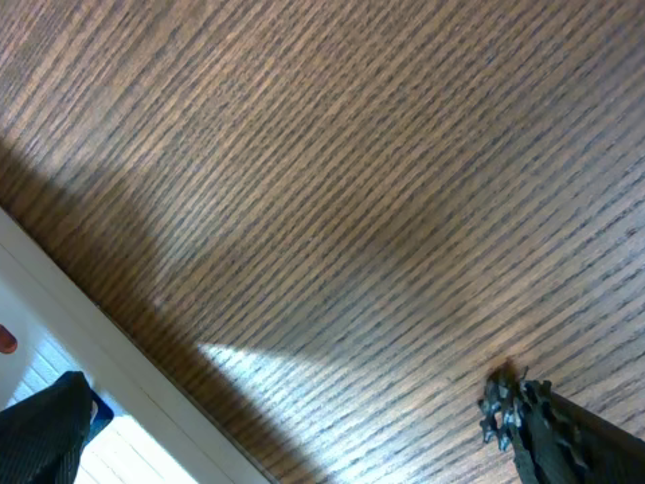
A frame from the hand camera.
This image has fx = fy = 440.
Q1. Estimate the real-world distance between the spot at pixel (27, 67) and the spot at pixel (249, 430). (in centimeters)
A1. 10.7 centimeters

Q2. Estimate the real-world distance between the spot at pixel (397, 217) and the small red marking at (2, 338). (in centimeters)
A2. 9.3 centimeters

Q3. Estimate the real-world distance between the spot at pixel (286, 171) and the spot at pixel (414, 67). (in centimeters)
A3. 3.4 centimeters

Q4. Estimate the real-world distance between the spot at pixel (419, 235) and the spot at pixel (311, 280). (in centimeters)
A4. 2.7 centimeters

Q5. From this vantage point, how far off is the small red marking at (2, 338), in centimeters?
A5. 9.5 centimeters

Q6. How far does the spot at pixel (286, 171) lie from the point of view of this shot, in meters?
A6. 0.097 meters

